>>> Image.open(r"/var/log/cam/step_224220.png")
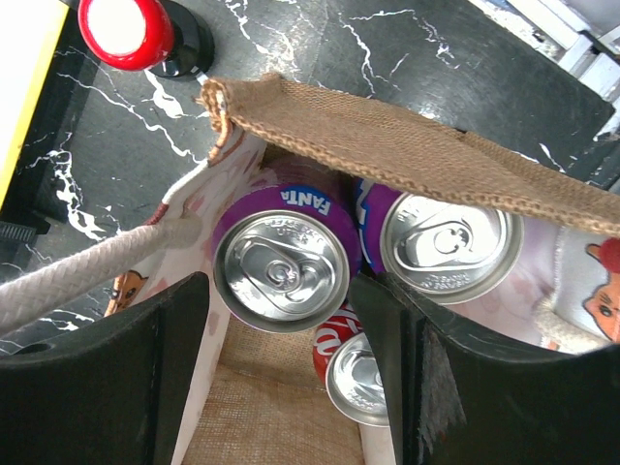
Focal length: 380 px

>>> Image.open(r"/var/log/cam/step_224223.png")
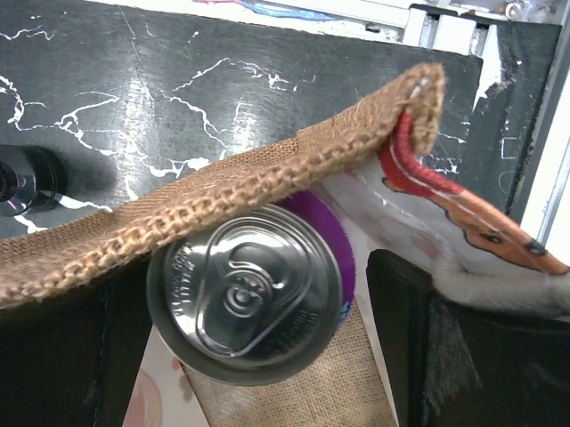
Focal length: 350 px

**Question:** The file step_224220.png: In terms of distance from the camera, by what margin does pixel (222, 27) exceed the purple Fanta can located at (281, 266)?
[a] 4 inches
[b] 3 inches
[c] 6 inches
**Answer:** [b]

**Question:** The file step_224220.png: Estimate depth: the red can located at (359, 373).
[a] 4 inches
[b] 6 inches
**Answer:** [b]

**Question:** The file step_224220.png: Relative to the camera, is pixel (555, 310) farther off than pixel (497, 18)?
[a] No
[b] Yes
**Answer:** [a]

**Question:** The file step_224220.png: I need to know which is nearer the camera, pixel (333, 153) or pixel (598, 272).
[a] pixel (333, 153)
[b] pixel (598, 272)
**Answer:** [a]

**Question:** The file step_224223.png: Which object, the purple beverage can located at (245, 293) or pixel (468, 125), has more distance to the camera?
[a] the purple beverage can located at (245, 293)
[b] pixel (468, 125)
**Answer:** [b]

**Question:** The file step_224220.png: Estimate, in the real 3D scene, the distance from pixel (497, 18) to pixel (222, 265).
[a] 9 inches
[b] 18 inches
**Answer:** [a]

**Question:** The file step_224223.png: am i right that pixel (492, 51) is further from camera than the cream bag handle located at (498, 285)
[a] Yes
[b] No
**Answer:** [a]

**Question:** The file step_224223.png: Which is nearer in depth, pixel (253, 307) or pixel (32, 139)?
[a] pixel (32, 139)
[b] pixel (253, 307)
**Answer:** [b]

